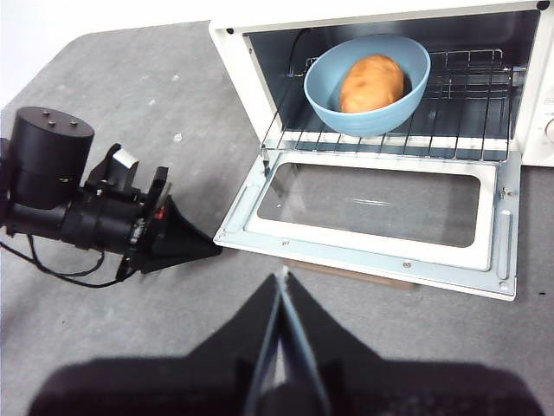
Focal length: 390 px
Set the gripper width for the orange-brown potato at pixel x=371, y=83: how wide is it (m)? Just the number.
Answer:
0.061
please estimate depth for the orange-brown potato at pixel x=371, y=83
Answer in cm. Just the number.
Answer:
36.5
